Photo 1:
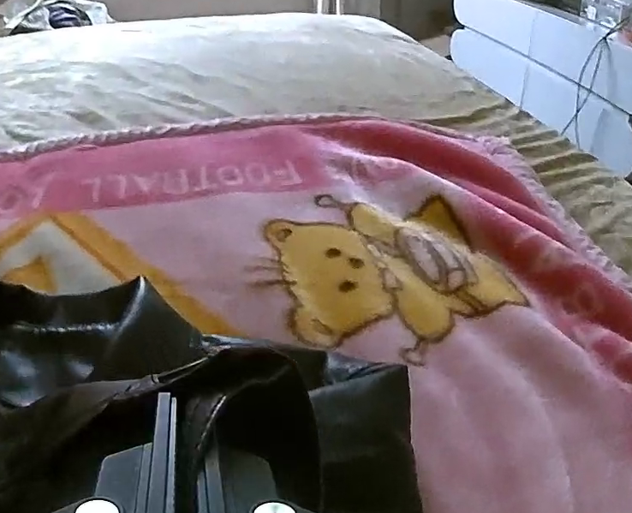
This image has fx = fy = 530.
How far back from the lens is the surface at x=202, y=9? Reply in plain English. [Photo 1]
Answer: From where the picture was taken, the surface at x=202, y=9 is about 2463 millimeters away.
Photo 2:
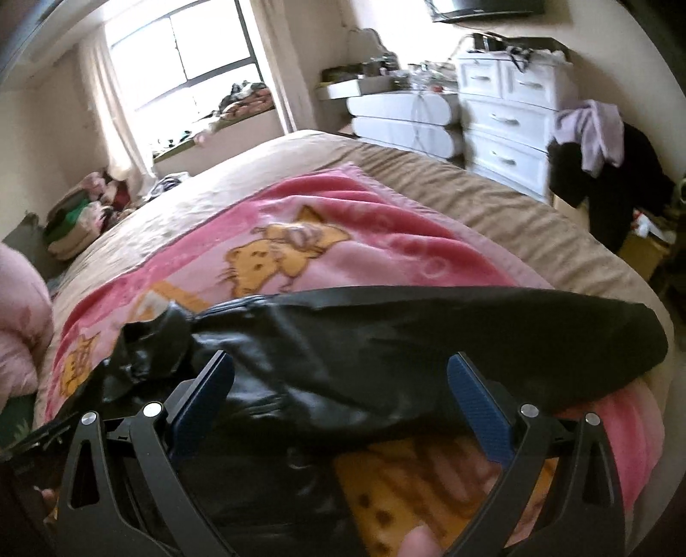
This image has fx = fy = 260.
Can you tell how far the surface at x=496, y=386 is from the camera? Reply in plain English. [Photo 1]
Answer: The range from the camera to the surface at x=496, y=386 is 327 millimeters.
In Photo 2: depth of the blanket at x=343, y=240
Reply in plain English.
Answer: Looking through the camera, the blanket at x=343, y=240 is about 381 millimeters away.
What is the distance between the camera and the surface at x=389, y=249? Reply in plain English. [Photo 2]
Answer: The surface at x=389, y=249 has a depth from the camera of 347 millimeters.
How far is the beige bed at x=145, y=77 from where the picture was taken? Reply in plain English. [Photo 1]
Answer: The scene depth at the beige bed at x=145, y=77 is 892 millimeters.
